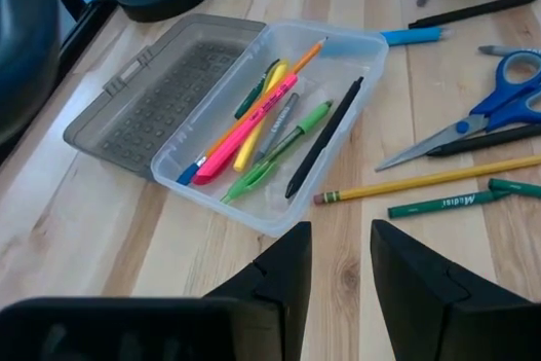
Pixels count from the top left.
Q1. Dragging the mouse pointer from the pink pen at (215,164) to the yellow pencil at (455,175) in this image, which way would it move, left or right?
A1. right

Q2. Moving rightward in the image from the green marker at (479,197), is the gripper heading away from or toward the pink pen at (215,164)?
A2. away from

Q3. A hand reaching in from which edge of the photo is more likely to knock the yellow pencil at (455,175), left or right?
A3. right

